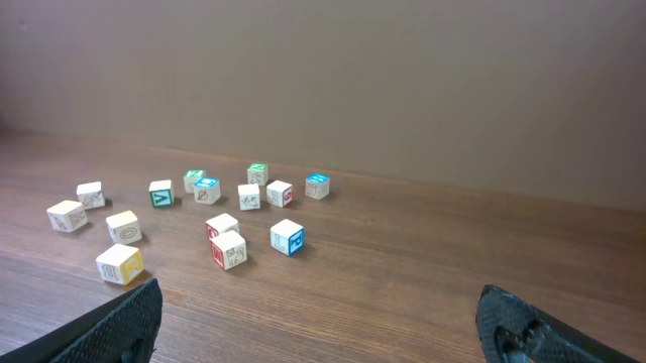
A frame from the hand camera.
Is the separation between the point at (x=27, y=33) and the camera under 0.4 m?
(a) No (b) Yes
a
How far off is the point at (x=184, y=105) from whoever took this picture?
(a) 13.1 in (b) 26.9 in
b
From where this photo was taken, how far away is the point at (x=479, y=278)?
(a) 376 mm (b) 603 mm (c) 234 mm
a
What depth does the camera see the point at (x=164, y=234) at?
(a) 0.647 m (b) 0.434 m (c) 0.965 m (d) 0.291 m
b
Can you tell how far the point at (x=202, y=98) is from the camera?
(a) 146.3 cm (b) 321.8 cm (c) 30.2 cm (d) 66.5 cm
d
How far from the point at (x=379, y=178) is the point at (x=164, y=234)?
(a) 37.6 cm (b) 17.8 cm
a
